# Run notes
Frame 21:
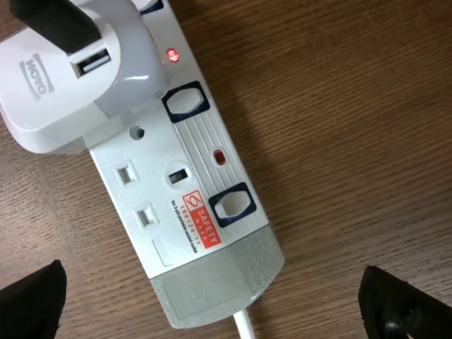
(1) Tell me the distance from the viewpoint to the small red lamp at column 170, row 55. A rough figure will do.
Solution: 15 cm
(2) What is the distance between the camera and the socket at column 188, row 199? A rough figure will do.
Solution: 15 cm
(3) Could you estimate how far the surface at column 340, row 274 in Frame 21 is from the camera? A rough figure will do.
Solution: 17 cm
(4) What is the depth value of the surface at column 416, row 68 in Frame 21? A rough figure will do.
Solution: 16 cm
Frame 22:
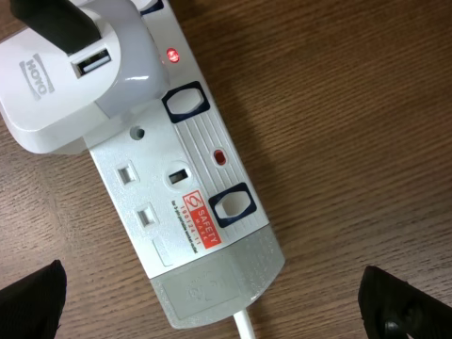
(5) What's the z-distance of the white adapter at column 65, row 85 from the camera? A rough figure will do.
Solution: 11 cm
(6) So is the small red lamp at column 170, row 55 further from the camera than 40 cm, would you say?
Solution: no
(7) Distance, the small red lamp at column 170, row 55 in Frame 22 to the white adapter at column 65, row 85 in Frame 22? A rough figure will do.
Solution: 5 cm
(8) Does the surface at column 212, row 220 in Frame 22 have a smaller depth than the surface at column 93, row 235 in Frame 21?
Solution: yes
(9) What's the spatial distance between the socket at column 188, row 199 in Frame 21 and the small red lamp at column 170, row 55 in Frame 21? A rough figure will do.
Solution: 7 cm
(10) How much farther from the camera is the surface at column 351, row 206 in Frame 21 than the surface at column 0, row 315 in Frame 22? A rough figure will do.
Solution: 10 cm
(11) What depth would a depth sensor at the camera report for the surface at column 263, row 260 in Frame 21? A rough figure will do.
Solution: 15 cm
